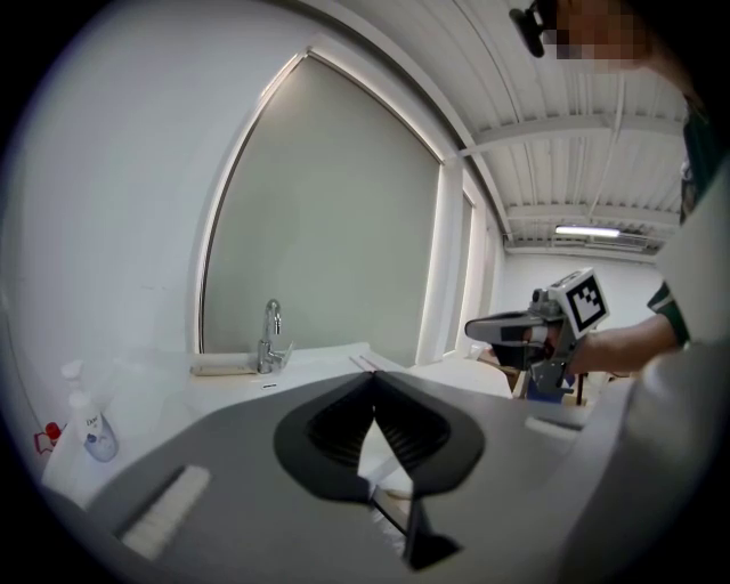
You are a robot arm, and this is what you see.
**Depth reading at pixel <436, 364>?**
4.4 ft

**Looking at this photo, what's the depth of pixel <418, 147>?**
3.9 ft

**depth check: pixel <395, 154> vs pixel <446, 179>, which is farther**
Pixel <446, 179>

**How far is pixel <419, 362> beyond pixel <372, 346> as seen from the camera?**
1.2 ft

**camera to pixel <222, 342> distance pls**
1.8 ft

